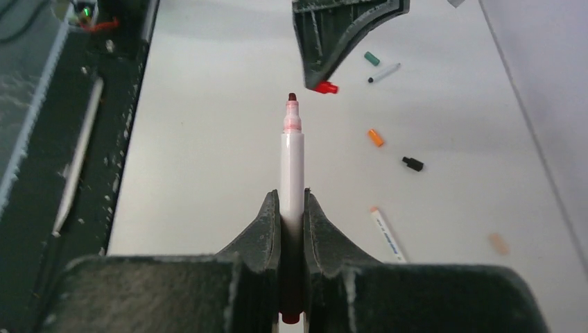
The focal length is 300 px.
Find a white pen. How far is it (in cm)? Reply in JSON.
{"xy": [291, 159], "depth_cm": 11.0}
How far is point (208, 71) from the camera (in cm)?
49.3
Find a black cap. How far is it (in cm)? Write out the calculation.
Position in the image: (412, 164)
Opposite edges: (402, 158), (422, 168)
Span in pixels = √((422 - 402)² + (168 - 158)²) = 22 px
True span ≈ 3.6 cm
Depth = focal length · true span / span in pixels = 300 · 3.6 / 22 = 49.1 cm
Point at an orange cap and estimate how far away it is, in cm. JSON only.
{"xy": [375, 137], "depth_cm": 49.1}
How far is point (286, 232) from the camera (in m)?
0.096
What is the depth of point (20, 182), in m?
0.370
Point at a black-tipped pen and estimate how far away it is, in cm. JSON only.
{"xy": [384, 73], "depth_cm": 56.1}
